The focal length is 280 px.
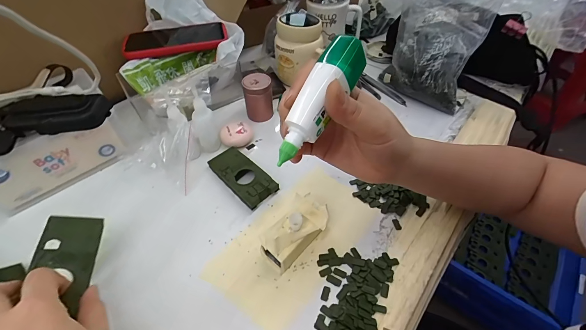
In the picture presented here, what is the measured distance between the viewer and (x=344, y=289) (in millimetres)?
287

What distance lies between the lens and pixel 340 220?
34.1 cm

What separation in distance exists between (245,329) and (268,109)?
12.30 inches

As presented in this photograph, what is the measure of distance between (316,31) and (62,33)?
510 mm

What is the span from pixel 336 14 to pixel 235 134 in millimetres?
281

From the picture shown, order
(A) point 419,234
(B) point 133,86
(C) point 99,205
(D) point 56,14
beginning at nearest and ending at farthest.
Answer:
(A) point 419,234 → (C) point 99,205 → (B) point 133,86 → (D) point 56,14

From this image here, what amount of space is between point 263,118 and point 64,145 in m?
0.272

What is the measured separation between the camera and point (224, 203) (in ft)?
1.180

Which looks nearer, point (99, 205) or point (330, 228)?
point (330, 228)

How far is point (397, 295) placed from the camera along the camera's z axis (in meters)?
0.283

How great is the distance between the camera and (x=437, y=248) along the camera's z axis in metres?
0.314

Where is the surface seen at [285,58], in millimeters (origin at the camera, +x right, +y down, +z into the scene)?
(-13, -184, 479)

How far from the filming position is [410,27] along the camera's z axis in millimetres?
487

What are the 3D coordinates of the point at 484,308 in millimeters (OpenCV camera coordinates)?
(601, 449, 868)

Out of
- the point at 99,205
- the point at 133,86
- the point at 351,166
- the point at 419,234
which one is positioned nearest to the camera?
the point at 351,166

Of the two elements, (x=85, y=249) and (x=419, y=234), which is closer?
(x=85, y=249)

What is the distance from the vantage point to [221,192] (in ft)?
1.213

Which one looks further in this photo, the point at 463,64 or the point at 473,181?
the point at 463,64

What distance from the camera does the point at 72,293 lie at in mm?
240

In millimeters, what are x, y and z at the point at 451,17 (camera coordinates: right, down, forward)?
(256, -237, 446)

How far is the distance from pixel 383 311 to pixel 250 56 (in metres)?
0.531

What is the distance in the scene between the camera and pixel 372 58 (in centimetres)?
57.9

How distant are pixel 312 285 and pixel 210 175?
20.1 centimetres
